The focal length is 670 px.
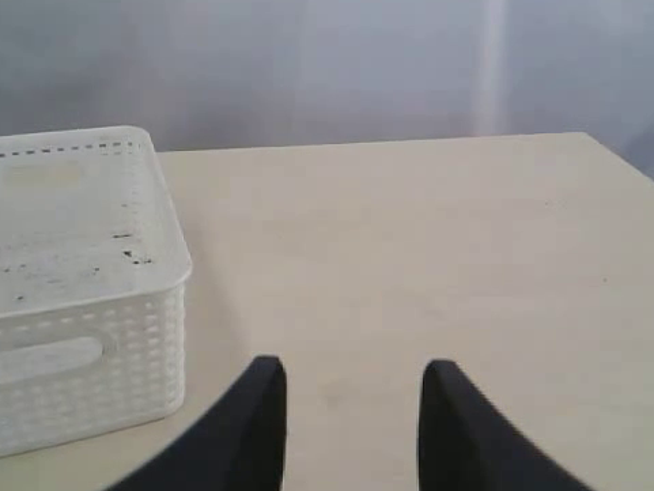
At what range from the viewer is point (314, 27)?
87.8cm

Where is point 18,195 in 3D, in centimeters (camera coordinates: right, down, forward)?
(-22.4, -3.7, 49.4)

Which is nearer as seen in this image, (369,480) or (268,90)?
(369,480)

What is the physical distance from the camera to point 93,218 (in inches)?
20.56

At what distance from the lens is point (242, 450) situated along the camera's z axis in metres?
0.085

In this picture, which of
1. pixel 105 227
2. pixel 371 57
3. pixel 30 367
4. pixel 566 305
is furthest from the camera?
pixel 371 57

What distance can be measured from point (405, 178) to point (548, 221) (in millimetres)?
139

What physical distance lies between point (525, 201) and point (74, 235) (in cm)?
38.6

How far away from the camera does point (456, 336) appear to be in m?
0.442

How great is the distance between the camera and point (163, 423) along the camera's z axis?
37.2 centimetres

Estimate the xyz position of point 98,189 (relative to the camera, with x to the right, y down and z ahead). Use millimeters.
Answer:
(-173, -42, 513)

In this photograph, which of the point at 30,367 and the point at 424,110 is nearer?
the point at 30,367

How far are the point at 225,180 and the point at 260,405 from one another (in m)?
0.543

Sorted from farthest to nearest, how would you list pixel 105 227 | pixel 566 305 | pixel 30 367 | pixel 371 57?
pixel 371 57, pixel 105 227, pixel 566 305, pixel 30 367

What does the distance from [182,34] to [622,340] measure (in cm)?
66.3

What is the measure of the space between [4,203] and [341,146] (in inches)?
13.07

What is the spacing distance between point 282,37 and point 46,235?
47.7cm

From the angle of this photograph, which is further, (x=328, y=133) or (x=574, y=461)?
(x=328, y=133)

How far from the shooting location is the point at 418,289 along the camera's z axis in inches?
19.14

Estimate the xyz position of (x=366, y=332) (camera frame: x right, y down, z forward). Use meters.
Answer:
(0.026, 0.058, 0.443)

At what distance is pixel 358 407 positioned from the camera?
38.7 cm

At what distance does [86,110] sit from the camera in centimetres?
90.7

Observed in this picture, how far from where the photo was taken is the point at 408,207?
0.591 m
